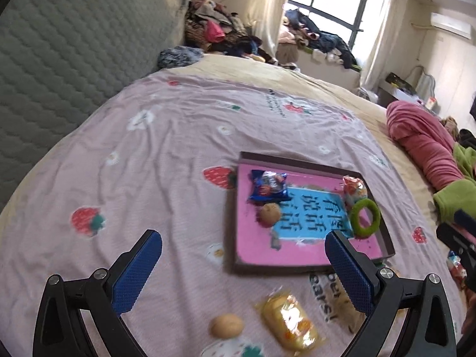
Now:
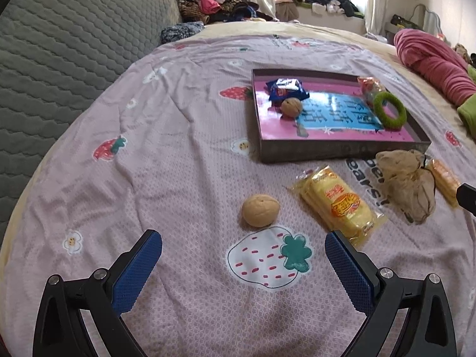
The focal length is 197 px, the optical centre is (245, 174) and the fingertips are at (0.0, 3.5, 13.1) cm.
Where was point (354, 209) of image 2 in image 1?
[303, 334]
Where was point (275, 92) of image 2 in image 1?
[258, 190]
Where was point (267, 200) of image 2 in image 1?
[234, 320]
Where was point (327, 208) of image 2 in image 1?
[281, 331]
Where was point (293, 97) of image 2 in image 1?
[275, 202]
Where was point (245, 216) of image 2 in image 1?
[215, 330]
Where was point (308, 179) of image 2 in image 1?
[271, 305]
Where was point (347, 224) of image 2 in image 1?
[295, 344]
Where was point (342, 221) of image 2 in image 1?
[291, 342]
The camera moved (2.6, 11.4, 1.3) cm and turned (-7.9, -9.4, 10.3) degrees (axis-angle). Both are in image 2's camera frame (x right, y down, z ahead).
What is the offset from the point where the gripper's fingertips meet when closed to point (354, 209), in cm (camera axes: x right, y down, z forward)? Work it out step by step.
In image 1: (303, 334)
Lens distortion: too large to triangulate
Estimated depth ≈ 15.9 cm
Right of the camera ≈ 10.1 cm
Down from the camera ≈ 3.2 cm
Offset = (right, down, depth) - fingertips = (10.1, 3.2, 15.9) - (0.0, 3.5, 13.1) = (10.1, -0.3, 2.8) cm
If I closed now, would that point be between the fingertips? no
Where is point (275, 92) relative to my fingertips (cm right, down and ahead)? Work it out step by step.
In image 1: (258, 190)
Lens distortion: too large to triangulate
Estimated depth ≈ 31.5 cm
Right of the camera ≈ 5.2 cm
Down from the camera ≈ -14.2 cm
Offset = (right, down, depth) - fingertips = (5.2, -14.2, 31.5) - (0.0, 3.5, 13.1) = (5.2, -17.7, 18.4) cm
If I closed now, would that point be between the fingertips? no
